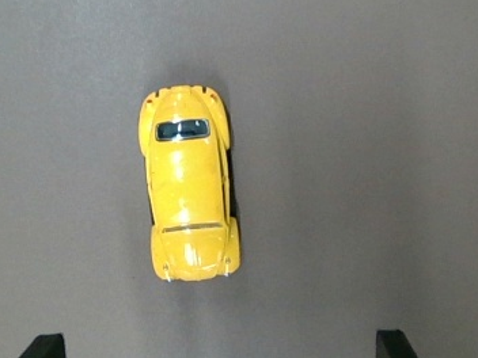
Prompt: gripper has to go right for the yellow beetle car at column 184, row 136?
Response: no

Prompt: i need the depth for the yellow beetle car at column 184, row 136
Use inches. Digits only.
Response: 10.3

